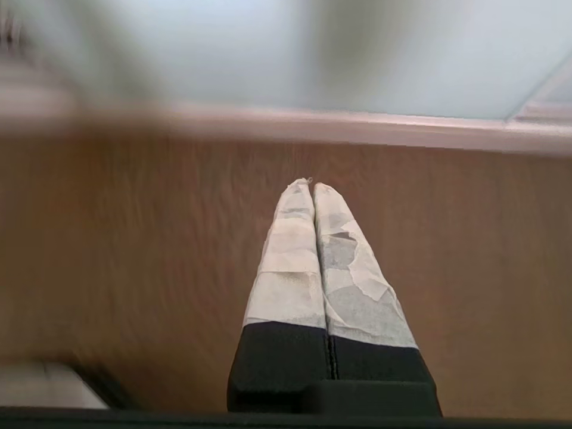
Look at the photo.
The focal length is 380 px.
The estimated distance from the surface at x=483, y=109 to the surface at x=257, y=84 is 16.2 inches.
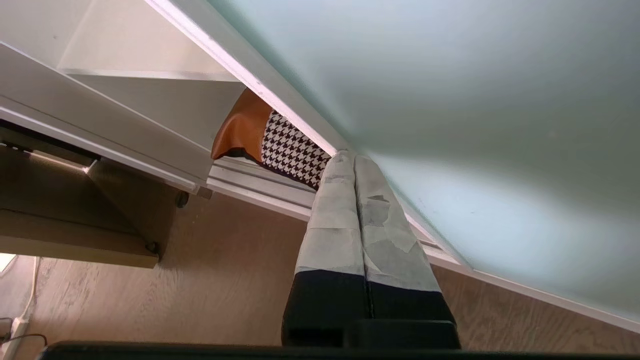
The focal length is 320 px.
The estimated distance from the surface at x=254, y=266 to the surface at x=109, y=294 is 26.6 inches.
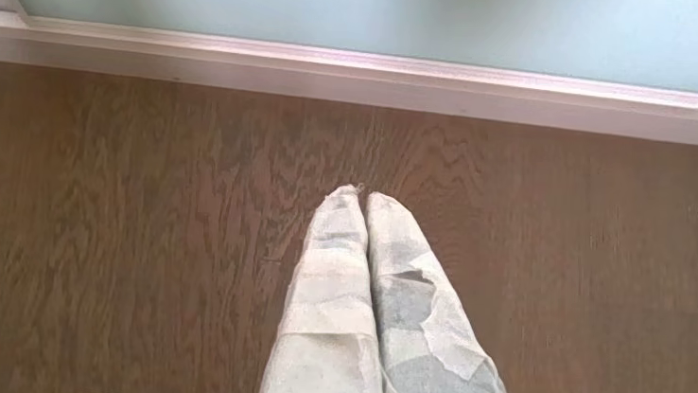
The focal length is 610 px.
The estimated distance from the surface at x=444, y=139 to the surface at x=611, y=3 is 9.8 inches.
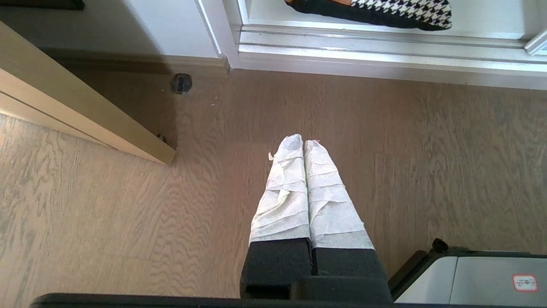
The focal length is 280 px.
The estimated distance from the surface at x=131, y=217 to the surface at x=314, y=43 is 26.4 inches.
